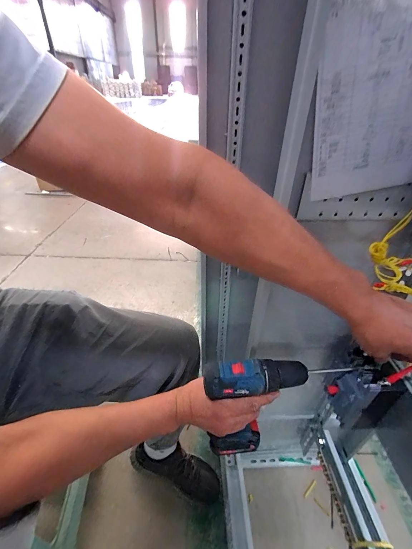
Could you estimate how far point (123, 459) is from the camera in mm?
785

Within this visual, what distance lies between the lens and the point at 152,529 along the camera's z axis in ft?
2.24

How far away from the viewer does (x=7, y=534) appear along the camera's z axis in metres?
0.24

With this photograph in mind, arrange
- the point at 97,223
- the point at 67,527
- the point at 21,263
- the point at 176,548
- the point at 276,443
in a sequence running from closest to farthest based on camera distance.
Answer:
the point at 67,527
the point at 176,548
the point at 276,443
the point at 21,263
the point at 97,223

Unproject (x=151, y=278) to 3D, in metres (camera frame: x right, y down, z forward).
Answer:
(-0.342, 0.024, 1.589)

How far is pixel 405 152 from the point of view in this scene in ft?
0.95

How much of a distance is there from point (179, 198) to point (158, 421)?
1.086 feet

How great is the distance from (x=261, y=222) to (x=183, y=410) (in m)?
0.32

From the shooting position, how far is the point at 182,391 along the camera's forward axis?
0.42m

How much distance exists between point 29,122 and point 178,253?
5.051 ft

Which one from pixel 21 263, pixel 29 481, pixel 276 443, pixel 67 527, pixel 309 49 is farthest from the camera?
pixel 21 263

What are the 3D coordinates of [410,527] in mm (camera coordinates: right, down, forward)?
(554, 687, 688)

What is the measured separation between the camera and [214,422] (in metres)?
0.39

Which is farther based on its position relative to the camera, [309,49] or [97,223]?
[97,223]

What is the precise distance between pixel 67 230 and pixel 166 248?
2.814ft

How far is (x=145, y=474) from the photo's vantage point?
2.487ft

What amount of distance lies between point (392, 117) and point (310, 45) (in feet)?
0.39

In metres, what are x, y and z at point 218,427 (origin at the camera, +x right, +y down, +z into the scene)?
(0.019, 0.234, 0.387)

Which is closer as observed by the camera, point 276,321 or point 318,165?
point 318,165

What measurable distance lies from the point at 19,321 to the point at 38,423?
0.17m

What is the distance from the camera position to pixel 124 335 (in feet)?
1.52

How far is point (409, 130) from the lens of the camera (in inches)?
10.90

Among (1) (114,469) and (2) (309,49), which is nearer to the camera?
(2) (309,49)
